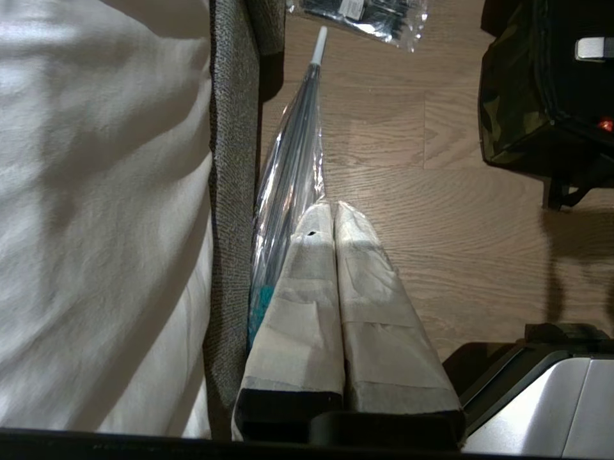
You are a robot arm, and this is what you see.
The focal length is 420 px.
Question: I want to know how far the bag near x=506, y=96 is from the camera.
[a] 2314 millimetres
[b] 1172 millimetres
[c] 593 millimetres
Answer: c

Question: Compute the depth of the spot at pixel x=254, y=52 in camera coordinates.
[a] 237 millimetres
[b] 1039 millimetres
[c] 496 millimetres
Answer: c

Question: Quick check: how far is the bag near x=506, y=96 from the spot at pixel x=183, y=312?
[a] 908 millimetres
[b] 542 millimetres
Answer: b

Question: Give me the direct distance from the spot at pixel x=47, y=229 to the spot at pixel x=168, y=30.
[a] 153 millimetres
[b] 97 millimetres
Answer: a

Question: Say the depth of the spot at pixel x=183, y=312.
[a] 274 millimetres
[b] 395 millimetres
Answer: a

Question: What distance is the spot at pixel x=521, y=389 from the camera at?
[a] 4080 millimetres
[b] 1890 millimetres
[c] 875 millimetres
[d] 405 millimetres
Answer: d

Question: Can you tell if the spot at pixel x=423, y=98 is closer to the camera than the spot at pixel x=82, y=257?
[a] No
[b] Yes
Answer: a

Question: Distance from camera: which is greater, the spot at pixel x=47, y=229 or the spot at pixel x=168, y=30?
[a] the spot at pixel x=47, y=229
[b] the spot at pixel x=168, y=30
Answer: b

